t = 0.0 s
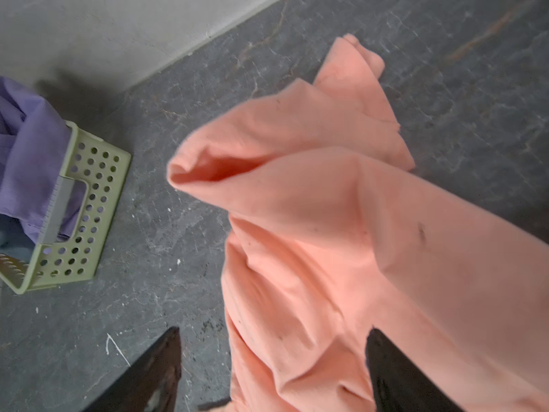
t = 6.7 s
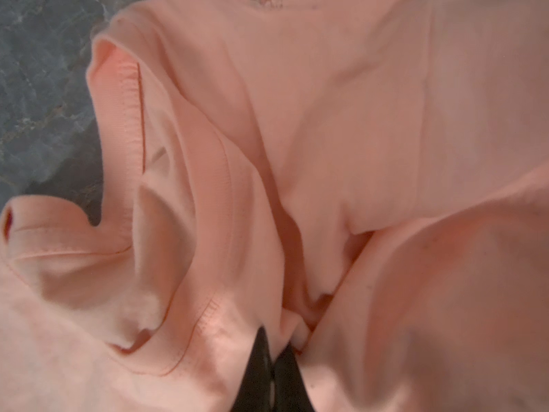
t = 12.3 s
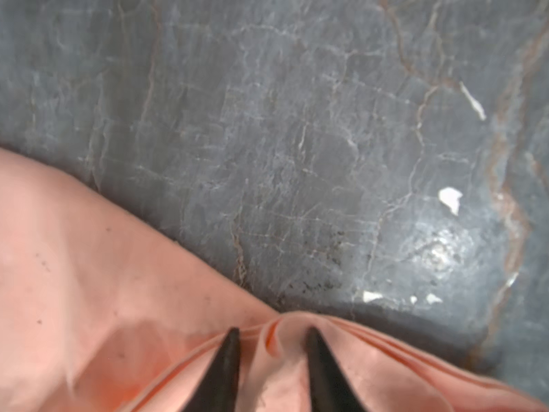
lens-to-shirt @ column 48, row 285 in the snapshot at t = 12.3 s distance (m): 0.10
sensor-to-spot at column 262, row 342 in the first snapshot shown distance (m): 0.20
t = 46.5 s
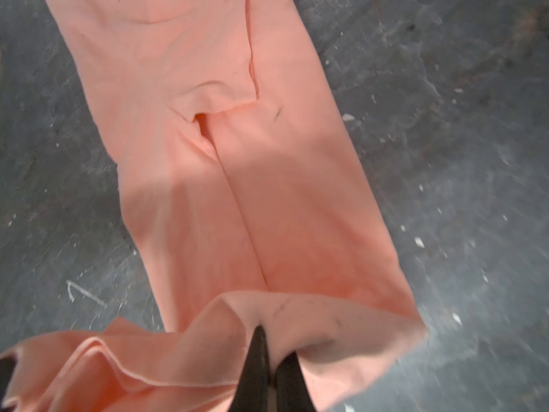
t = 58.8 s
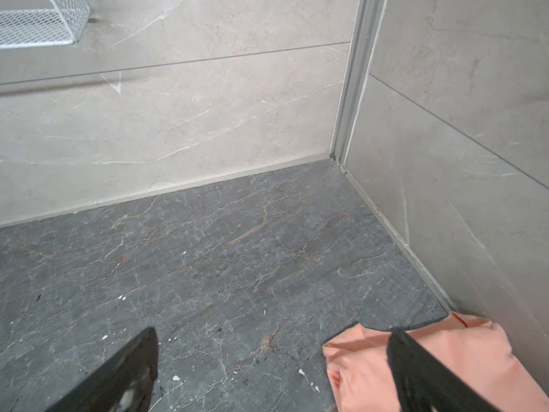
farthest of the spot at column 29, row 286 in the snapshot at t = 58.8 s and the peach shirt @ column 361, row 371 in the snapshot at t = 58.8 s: spot at column 29, row 286 in the snapshot at t = 58.8 s
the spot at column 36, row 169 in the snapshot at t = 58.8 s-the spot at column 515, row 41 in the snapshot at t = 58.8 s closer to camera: spot at column 515, row 41 in the snapshot at t = 58.8 s
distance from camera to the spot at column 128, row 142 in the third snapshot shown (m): 0.10
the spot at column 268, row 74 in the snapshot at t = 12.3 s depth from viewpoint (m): 0.09
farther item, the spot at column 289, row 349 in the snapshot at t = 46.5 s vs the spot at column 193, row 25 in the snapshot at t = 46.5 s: spot at column 193, row 25 in the snapshot at t = 46.5 s
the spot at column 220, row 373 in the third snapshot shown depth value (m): 0.07
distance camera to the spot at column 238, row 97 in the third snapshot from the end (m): 0.09
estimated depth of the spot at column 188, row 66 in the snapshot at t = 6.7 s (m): 0.11
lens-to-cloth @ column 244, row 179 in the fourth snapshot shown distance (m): 0.20
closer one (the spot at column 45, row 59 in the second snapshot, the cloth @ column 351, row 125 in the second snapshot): cloth @ column 351, row 125 in the second snapshot
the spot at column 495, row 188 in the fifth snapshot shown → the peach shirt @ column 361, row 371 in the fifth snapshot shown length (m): 0.28
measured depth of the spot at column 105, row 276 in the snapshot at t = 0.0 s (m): 0.35
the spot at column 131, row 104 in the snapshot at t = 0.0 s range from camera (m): 0.39
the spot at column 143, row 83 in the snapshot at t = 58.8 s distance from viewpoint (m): 0.39
